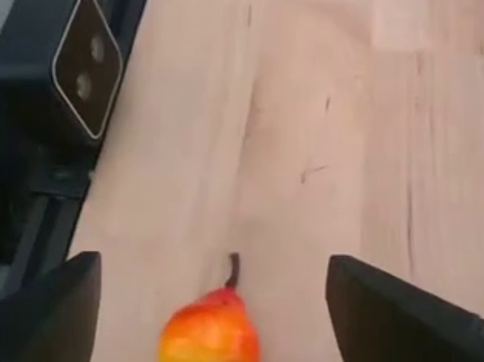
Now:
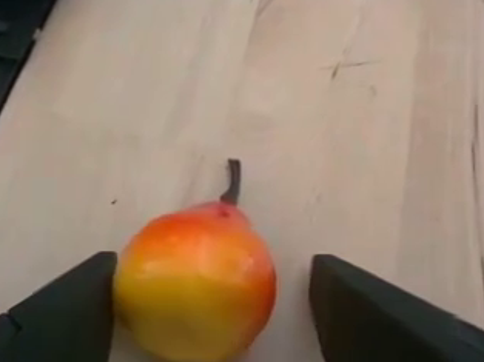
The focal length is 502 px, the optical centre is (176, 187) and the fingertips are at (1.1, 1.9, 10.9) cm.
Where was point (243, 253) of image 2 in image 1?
[238, 330]
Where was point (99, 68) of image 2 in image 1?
[136, 195]
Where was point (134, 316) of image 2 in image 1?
out of view
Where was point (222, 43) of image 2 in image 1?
[221, 165]
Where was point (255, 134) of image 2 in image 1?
[248, 232]
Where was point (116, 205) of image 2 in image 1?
[158, 295]
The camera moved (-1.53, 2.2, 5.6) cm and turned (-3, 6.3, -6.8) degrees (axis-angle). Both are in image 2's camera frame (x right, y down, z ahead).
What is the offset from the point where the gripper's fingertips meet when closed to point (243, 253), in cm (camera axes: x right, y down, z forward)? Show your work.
Match in image 1: (238, 330)
Lens distortion: small
Corrected for the turn = (238, 330) rotated by (3, -6.3, 6.8) degrees = (167, 304)
Shift in x = 167 - 243 = -76 px
Pixels from centre = 167 - 176 = -9 px
Depth = (focal length · move right - pixels from centre · move ahead) / shift = (502 · (-1.53) - (-9) · 5.6) / (-76) = (-768.06 - (-50.4)) / (-76) = -717.66 / (-76) = 9.4 cm
Right of the camera = (x - centre x) · depth / focal length = (243 - 176) · 9.4 / 502 = 1.3 cm
Down from the camera = (y - centre y) · depth / focal length = (253 - 187) · 9.4 / 502 = 1.2 cm
Offset = (right, down, depth) - fingertips = (1.3, 1.2, 9.4) - (1.1, 1.9, 10.9) = (0.2, -0.7, -1.5) cm
Between the fingers? maybe
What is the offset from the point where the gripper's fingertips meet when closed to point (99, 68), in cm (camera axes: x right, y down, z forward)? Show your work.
Match in image 1: (136, 195)
Lens distortion: small
Corrected for the turn = (136, 195) rotated by (3, -6.3, 6.8) degrees = (81, 160)
Shift in y = 160 - 68 = 92 px
Pixels from centre = 160 - 187 = -27 px
Depth = (focal length · move down - pixels from centre · move ahead) / shift = (502 · 2.2 - (-27) · 5.6) / 92 = (1104.4 - (-151.2)) / 92 = 1255.6 / 92 = 13.6 cm
Right of the camera = (x - centre x) · depth / focal length = (99 - 176) · 13.6 / 502 = -2.1 cm
Down from the camera = (y - centre y) · depth / focal length = (68 - 187) · 13.6 / 502 = -3.2 cm
Offset = (right, down, depth) - fingertips = (-2.1, -3.2, 13.6) - (1.1, 1.9, 10.9) = (-3.2, -5.1, 2.7) cm
Between the fingers? no
